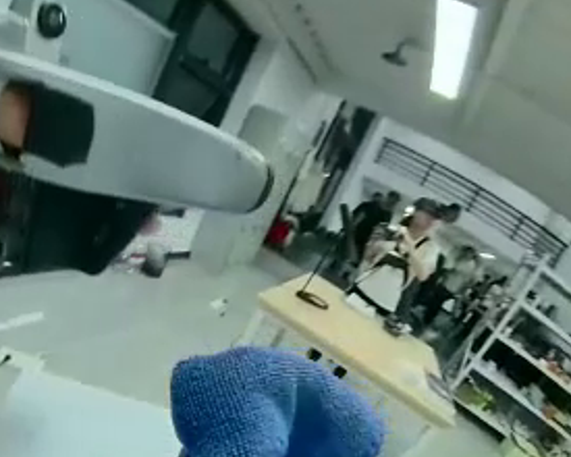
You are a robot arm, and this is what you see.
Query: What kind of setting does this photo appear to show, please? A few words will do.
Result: An indoor workshop or lab-like room.
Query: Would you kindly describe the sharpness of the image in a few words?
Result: Rather blurry, especially in the background.
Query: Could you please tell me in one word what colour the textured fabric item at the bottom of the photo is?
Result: Blue.
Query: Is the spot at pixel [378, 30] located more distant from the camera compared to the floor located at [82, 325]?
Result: yes
